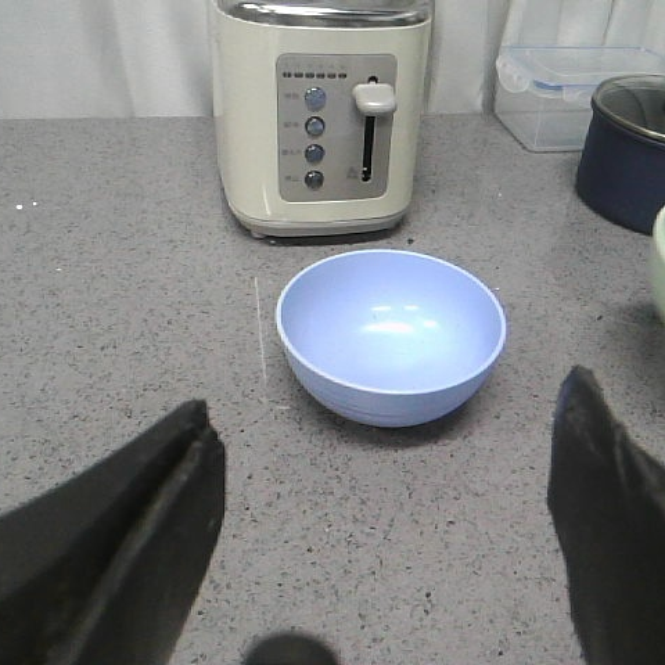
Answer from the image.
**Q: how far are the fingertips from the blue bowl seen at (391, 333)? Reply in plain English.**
Measured from the fingertips, the blue bowl seen at (391, 333) is 33.8 centimetres away.

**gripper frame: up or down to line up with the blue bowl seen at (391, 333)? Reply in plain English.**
For pointing at the blue bowl seen at (391, 333), the required vertical shift in the gripper's frame is down.

